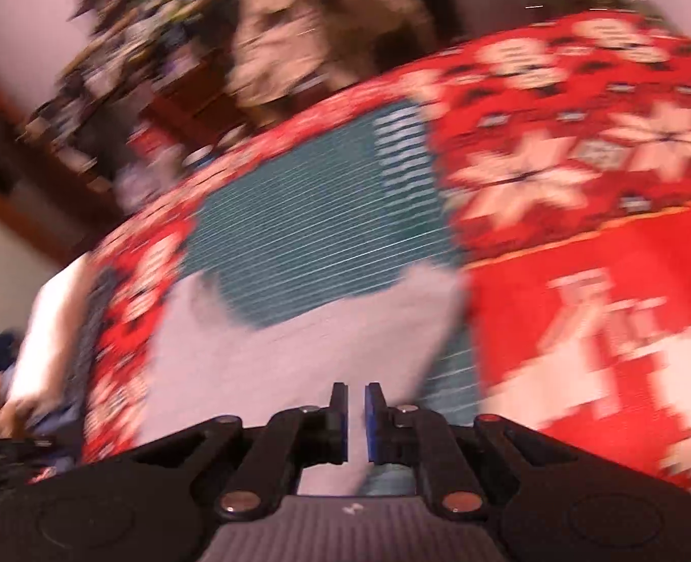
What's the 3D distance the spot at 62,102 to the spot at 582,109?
Straight line: 2535 mm.
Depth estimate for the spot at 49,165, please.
The camera is 1835 mm from the spot at 49,165.
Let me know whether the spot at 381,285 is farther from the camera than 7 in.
yes
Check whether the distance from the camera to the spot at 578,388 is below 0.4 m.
yes
